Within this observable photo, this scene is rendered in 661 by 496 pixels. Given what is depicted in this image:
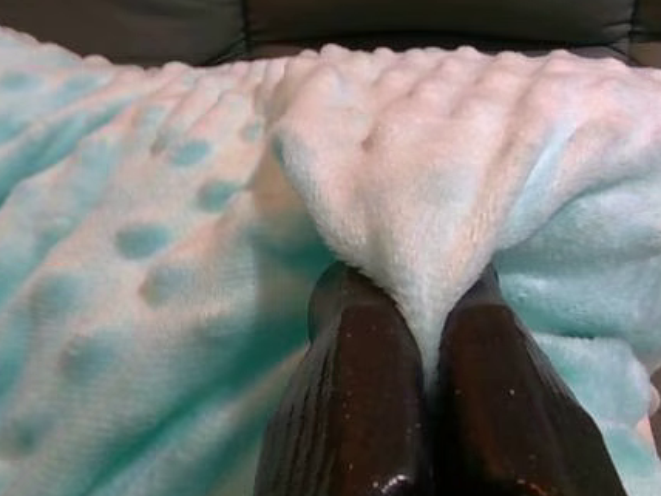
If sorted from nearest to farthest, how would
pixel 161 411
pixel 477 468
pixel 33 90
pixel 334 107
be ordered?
pixel 477 468, pixel 161 411, pixel 334 107, pixel 33 90

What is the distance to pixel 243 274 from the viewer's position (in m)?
0.112

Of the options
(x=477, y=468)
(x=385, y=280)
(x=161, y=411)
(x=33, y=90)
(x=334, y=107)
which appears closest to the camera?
(x=477, y=468)

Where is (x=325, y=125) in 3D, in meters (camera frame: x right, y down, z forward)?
(-0.001, -0.024, 0.124)

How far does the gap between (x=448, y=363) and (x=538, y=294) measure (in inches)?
1.95

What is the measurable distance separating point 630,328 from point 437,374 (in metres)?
0.072

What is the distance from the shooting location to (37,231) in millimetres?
140

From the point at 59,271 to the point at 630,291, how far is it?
0.114m

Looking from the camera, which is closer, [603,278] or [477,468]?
[477,468]

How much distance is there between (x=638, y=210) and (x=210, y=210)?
8.5 cm

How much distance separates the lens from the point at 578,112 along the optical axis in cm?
12.3

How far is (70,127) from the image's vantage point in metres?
0.172

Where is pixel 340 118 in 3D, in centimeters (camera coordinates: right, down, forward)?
(0.2, -2.7, 13.0)

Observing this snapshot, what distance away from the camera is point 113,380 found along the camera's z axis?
0.107 m

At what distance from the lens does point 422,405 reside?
0.065 m

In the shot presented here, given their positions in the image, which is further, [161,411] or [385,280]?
[161,411]

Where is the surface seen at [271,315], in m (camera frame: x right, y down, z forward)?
(-0.010, 0.012, 0.108)

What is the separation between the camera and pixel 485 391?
0.066m

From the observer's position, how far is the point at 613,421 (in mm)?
119

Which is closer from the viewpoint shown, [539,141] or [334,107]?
[539,141]

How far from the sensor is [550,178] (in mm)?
105

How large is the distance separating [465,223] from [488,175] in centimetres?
1.5
